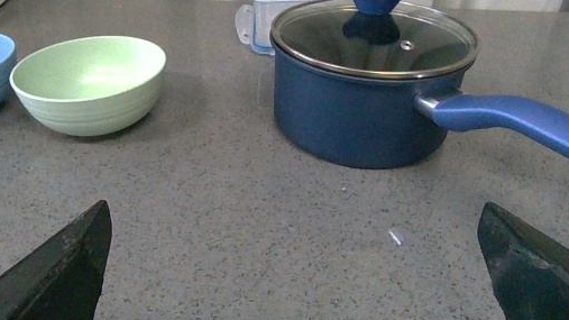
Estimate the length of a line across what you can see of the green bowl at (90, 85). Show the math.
True size ≈ 12.6 cm
Edge pixels: (11, 85), (161, 85)
Size in the image = 161 − 11 = 150 px
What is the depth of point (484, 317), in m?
0.249
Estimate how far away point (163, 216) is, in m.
0.318
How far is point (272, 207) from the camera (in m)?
0.326
